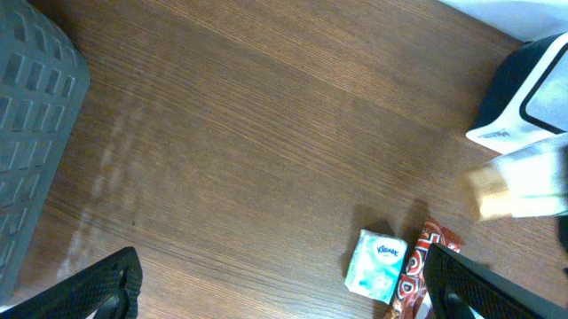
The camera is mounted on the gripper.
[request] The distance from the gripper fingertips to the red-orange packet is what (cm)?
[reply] About 31 centimetres.
